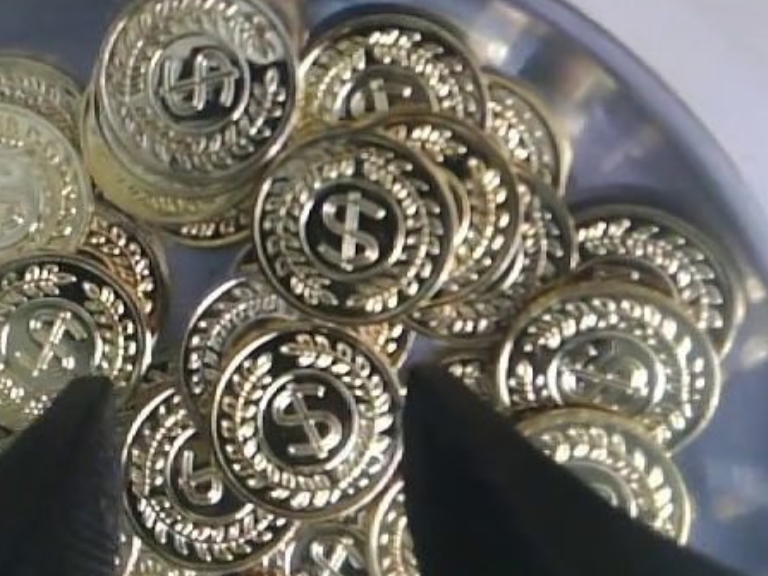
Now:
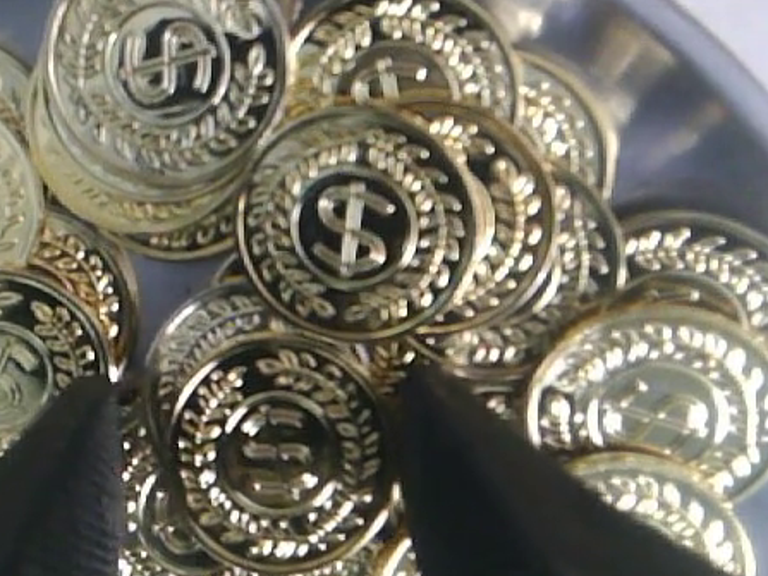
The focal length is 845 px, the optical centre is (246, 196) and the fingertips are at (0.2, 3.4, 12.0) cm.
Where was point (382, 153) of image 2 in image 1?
[374, 167]
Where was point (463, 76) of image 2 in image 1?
[441, 94]
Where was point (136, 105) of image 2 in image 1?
[172, 117]
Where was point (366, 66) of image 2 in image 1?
[362, 85]
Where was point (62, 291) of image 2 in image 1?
[107, 272]
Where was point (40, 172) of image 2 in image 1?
[90, 172]
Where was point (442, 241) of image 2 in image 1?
[425, 238]
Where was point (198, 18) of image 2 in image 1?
[224, 46]
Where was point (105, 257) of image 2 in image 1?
[143, 244]
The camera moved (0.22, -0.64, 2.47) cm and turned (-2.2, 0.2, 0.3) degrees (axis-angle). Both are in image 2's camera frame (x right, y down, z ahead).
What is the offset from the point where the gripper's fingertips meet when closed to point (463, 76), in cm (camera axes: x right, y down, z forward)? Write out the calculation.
Same point in image 1: (441, 94)
Lens distortion: small
With the camera's turn undone = (441, 94) rotated by (2.2, -0.2, -0.3) degrees = (438, 60)
Disparity in x = 438 - 463 = -25 px
Pixels from centre = 438 - 246 = 192 px
Depth = (focal length · move right - pixels from centre · move ahead) / disparity = (845 · 0.22 - 192 · 2.47) / (-25) = (185.9 - 474.24) / (-25) = -288.34 / (-25) = 11.5 cm
Right of the camera = (x - centre x) · depth / focal length = (463 - 246) · 11.5 / 845 = 3.0 cm
Down from the camera = (y - centre y) · depth / focal length = (76 - 196) · 11.5 / 845 = -1.6 cm
Offset = (right, down, depth) - fingertips = (3.0, -1.6, 11.5) - (0.2, 3.4, 12.0) = (2.8, -5.0, -0.5) cm
Would the fingertips close on that exact spot? no
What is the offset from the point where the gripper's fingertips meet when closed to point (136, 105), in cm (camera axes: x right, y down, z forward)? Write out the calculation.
Same point in image 1: (172, 117)
Lens distortion: small
With the camera's turn undone = (172, 117) rotated by (2.2, -0.2, -0.3) degrees = (168, 85)
Disparity in x = 168 - 136 = 32 px
Pixels from centre = 168 - 246 = -78 px
Depth = (focal length · move right - pixels from centre · move ahead) / disparity = (845 · 0.22 - (-78) · 2.47) / 32 = (185.9 - (-192.66)) / 32 = 378.56 / 32 = 11.8 cm
Right of the camera = (x - centre x) · depth / focal length = (136 - 246) · 11.8 / 845 = -1.5 cm
Down from the camera = (y - centre y) · depth / focal length = (105 - 196) · 11.8 / 845 = -1.3 cm
Offset = (right, down, depth) - fingertips = (-1.5, -1.3, 11.8) - (0.2, 3.4, 12.0) = (-1.7, -4.7, -0.2) cm
Would the fingertips close on that exact spot? no
